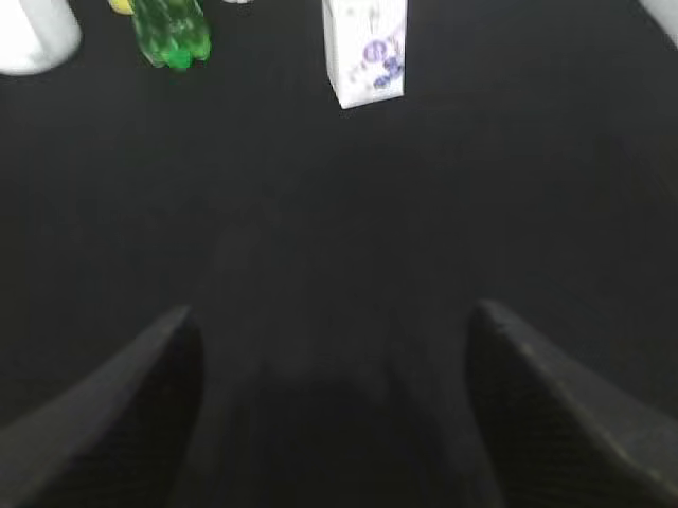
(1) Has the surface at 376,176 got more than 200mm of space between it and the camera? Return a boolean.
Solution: true
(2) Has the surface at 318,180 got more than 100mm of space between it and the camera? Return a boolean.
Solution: true
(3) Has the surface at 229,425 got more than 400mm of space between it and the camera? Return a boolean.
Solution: false
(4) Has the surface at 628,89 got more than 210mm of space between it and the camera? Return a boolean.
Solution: true
